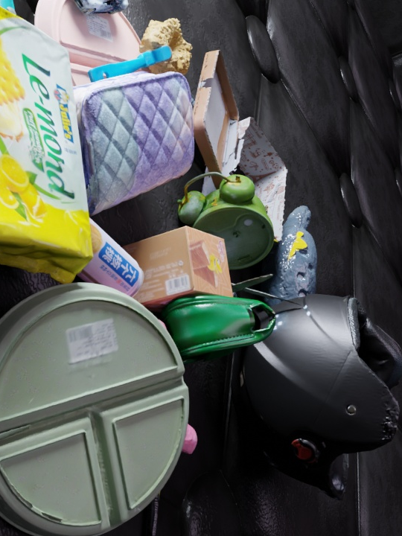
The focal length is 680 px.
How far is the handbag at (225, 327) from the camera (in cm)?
81.0
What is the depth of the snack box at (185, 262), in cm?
81.7
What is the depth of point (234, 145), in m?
0.988
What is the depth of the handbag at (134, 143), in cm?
76.4
